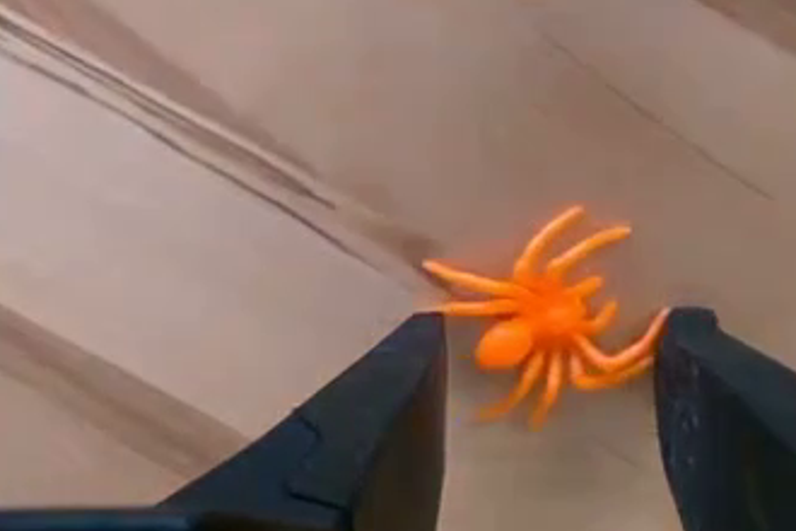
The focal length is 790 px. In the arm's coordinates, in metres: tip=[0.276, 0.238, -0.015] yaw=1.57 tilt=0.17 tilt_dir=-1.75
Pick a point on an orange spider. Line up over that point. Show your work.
Orange spider: at (539, 312)
Spot straight below the gripper: (559, 345)
Offset right in the image ≈ -0.003 m
Offset up in the image ≈ 0.006 m
Image right, in the arm's axes = (cos(yaw), sin(yaw)) = (cos(1.57), sin(1.57)) = (0.001, 1.000)
Image up, in the arm's axes = (-sin(yaw), cos(yaw)) = (-1.000, 0.001)
Move = offset right · image right + offset up · image up = -0.003 · (0.001, 1.000) + 0.006 · (-1.000, 0.001) = (-0.006, -0.003) m
Goal = tip + move = (0.276, 0.238) + (-0.006, -0.003) = (0.270, 0.235) m
Distance to move = √((-0.006)² + (-0.003)²) = 0.007 m
Lined up before moving (within 0.02 m)? 0.007 < 0.02, so yes
